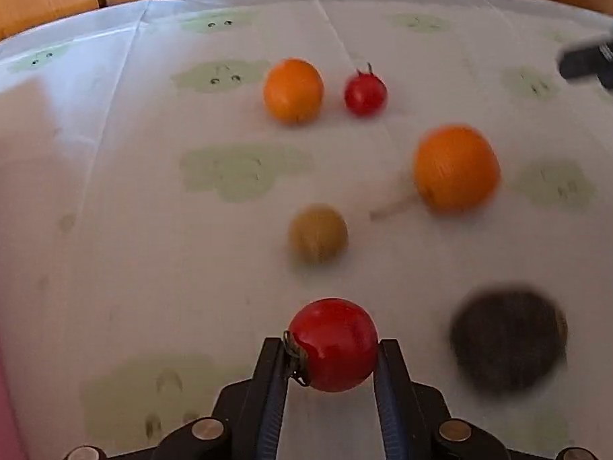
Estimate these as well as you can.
Question: To push the small yellow-brown fruit @ column 318, row 229 toward the orange @ column 457, row 168, should I put my hand on the left or right side of the small yellow-brown fruit @ column 318, row 229, as seen from the camera?
Answer: left

Question: Which way, left or right in the camera's view, would the small yellow-brown fruit @ column 318, row 229 move if kicked on the side turned away from the orange @ column 457, row 168?
Answer: right

Question: When painting this scene from back to front, would the small yellow-brown fruit @ column 318, row 229 be painted after the red tomato @ column 333, row 335?
Answer: no

Question: A helper must lay a rope straight from the camera to one object. Which requires the shortest rope, the orange @ column 457, row 168 or the red tomato @ column 333, row 335?
Answer: the red tomato

